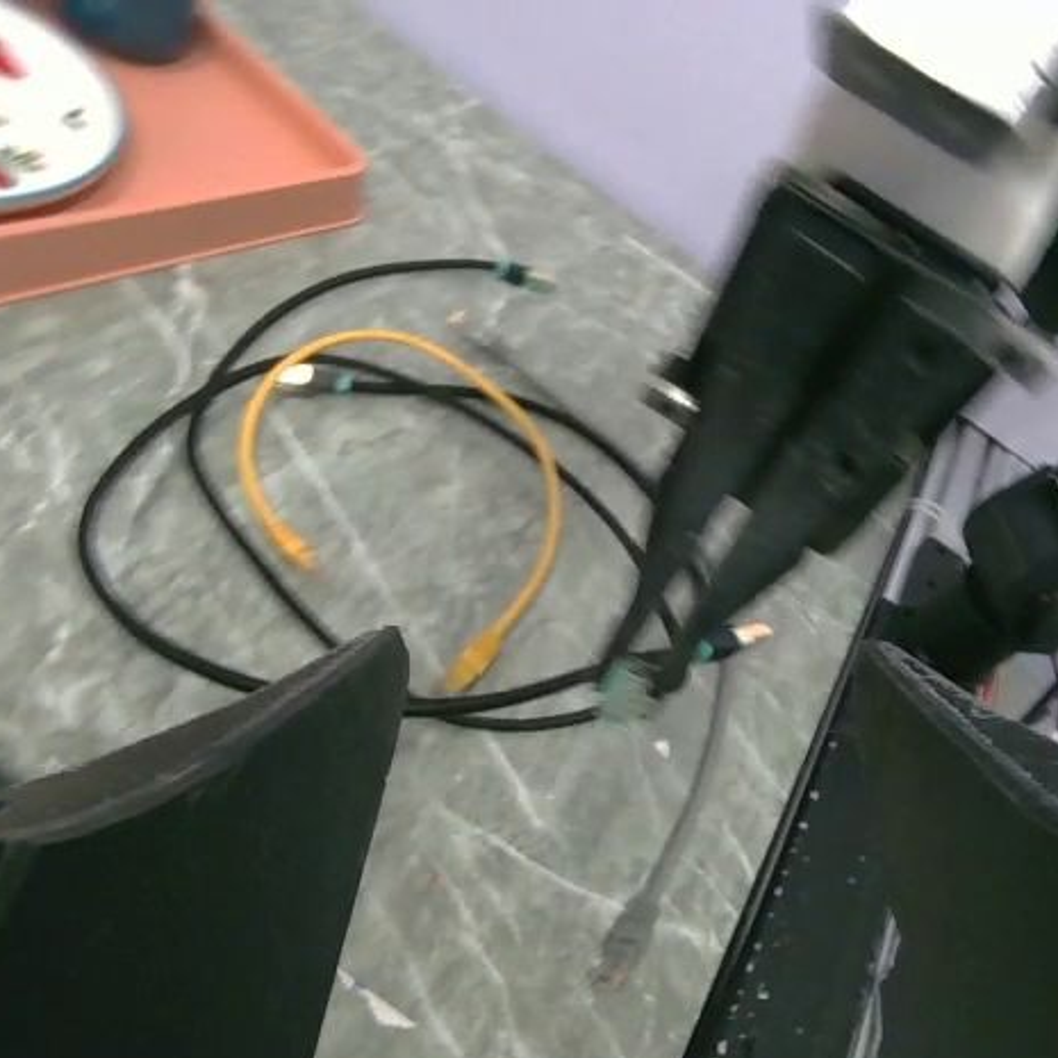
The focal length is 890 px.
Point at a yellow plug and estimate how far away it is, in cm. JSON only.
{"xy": [478, 654], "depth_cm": 43.8}
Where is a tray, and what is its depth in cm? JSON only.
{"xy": [233, 164], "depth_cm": 54.3}
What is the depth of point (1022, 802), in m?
0.081
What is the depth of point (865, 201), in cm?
19.7
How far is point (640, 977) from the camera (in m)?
0.386
